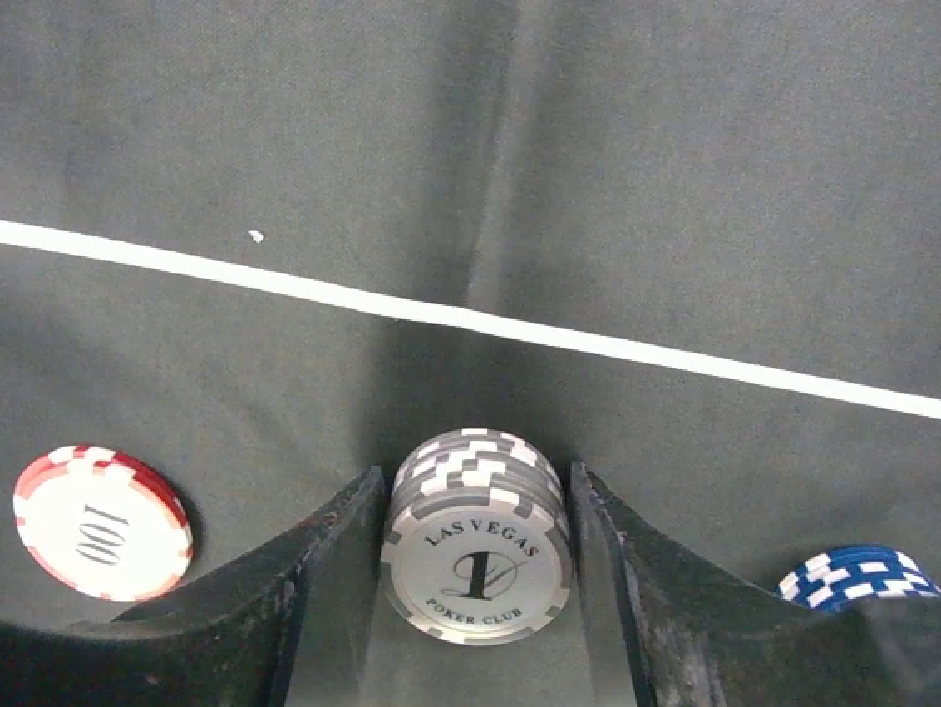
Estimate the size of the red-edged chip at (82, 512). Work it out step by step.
True span ~ 4.2 cm
Opposite edges: (19, 481), (187, 565)
Span in the image = sqrt((187 - 19)**2 + (565 - 481)**2) = 188 px
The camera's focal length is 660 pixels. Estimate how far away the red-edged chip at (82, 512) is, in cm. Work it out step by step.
Distance from the camera = focal length * true span / span in the image = 660 * 4.2 / 188 = 14.7 cm
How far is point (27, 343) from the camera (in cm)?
13.8
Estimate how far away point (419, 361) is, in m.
0.138
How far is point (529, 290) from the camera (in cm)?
13.0
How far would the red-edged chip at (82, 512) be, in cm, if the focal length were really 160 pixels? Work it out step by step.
Distance from the camera = focal length * true span / span in the image = 160 * 4.2 / 188 = 3.6 cm
